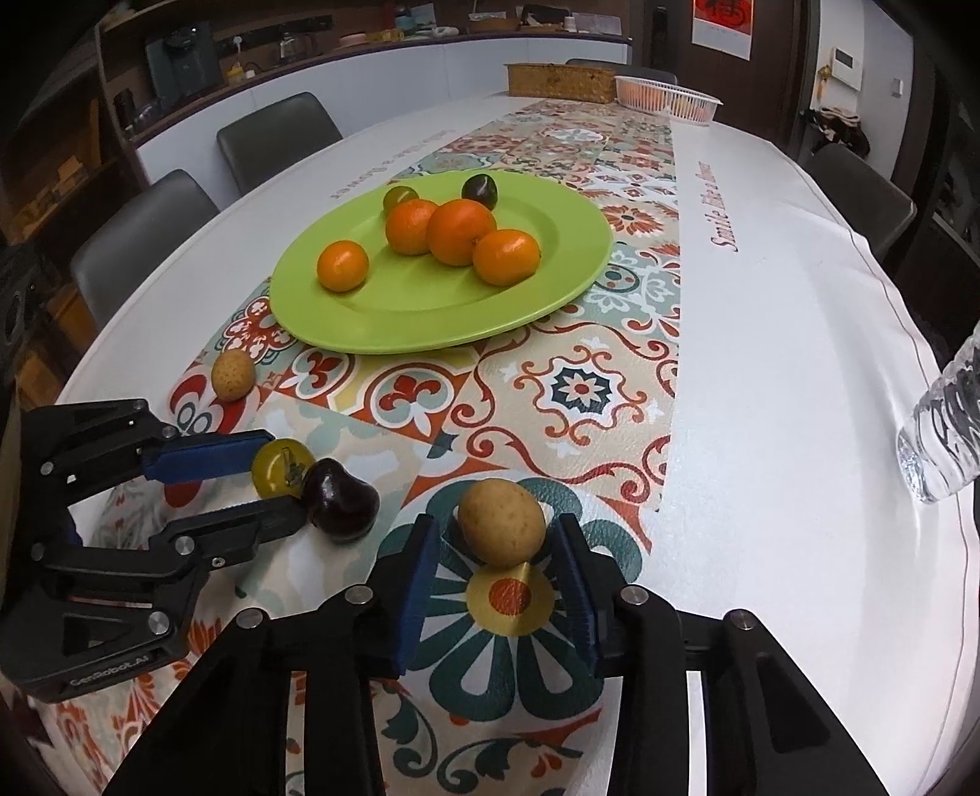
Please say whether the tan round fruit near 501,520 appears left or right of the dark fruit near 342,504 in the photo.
right
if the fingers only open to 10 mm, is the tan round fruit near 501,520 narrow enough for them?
no
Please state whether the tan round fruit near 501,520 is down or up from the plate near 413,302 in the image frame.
down
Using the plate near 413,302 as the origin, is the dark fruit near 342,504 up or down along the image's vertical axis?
down
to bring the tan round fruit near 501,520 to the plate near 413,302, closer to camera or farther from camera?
farther
